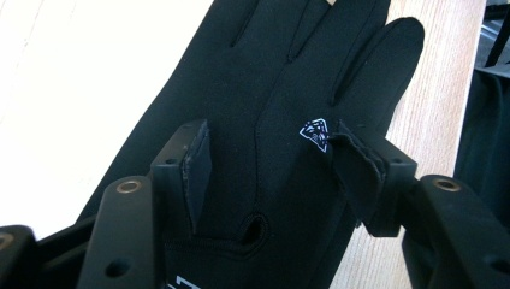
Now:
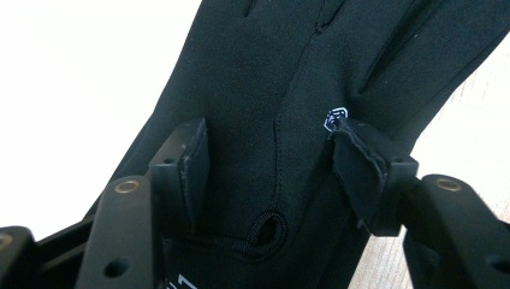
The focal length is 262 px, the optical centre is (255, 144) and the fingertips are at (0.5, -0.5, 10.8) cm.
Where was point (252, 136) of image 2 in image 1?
[237, 142]
